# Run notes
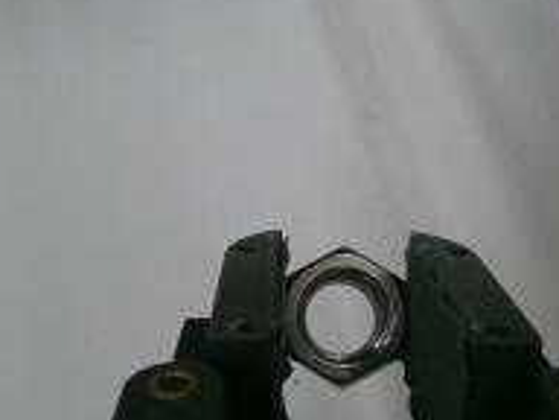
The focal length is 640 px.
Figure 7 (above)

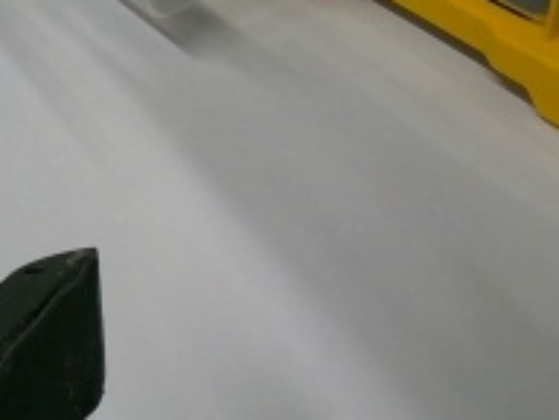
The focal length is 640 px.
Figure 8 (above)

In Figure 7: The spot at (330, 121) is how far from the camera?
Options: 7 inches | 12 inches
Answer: 7 inches
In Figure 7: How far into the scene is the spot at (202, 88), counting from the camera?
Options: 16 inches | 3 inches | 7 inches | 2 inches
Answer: 7 inches
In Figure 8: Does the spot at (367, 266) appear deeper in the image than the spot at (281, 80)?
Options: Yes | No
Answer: No
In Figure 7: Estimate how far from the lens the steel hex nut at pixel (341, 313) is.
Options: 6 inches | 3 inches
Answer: 6 inches
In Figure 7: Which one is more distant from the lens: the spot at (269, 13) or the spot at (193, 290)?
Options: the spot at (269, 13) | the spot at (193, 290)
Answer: the spot at (269, 13)
